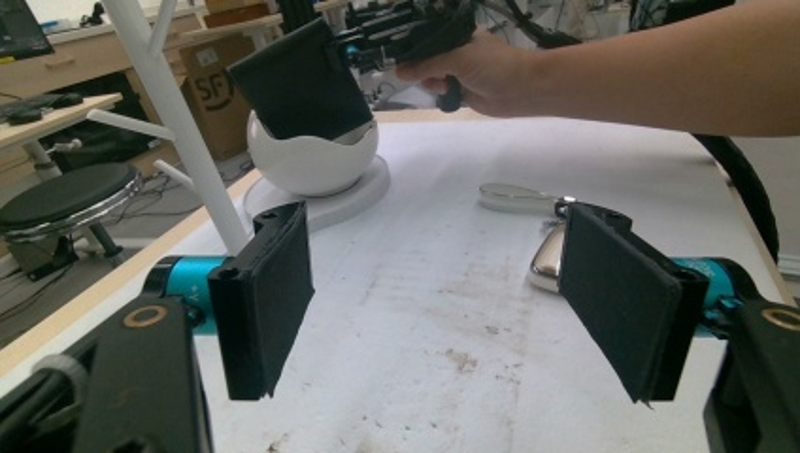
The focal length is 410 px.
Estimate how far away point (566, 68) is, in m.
0.348
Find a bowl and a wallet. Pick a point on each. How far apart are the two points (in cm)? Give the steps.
Bowl: at (310, 161), depth ≈ 38.1 cm
Wallet: at (304, 87), depth ≈ 37.2 cm
Gap across the image ≈ 6.6 cm
Depth gap = 38.1 - 37.2 = 0.9 cm
Total distance = √(gap across the image² + depth gap²) = √(6.6² + 0.9²) = 6.7 cm
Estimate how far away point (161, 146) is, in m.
2.421
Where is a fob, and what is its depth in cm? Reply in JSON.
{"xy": [548, 259], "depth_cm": 28.9}
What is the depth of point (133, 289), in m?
0.371
